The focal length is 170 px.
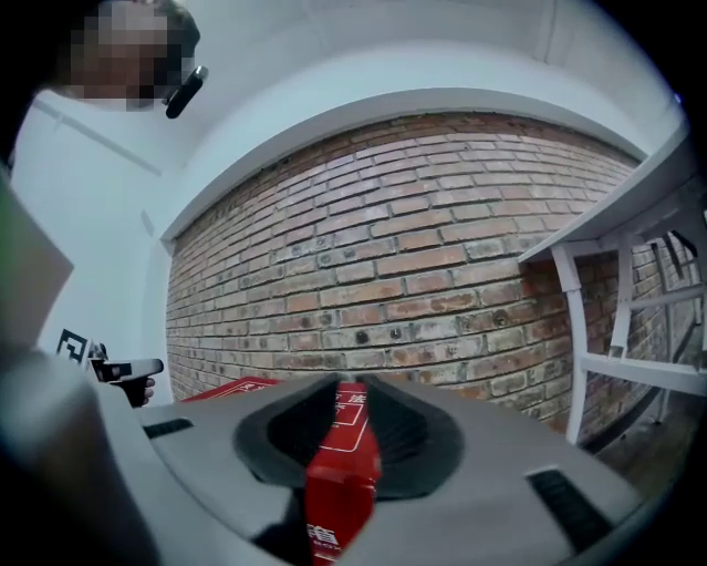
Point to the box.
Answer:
(341, 476)

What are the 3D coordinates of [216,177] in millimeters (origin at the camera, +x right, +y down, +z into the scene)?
(-703, -549, 640)

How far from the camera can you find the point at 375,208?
0.49 metres

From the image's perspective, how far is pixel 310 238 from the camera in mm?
536

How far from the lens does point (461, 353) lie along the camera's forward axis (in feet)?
1.11

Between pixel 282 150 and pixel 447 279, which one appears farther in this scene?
pixel 282 150

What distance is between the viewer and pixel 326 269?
0.49 meters

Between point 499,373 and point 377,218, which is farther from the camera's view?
point 377,218

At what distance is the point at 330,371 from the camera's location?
0.42 m

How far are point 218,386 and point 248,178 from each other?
3.444 feet

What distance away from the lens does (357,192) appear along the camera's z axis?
1.706 feet

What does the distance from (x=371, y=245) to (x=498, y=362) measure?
0.45 metres

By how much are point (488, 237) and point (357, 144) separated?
1.953ft

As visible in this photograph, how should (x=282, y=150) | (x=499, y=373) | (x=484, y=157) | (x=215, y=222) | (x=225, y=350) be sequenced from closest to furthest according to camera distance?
(x=499, y=373) < (x=484, y=157) < (x=225, y=350) < (x=282, y=150) < (x=215, y=222)

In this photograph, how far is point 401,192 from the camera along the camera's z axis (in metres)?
0.47

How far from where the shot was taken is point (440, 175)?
17.70 inches

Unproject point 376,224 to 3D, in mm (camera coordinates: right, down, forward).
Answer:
(68, -171, 474)

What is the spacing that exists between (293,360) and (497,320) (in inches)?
22.16
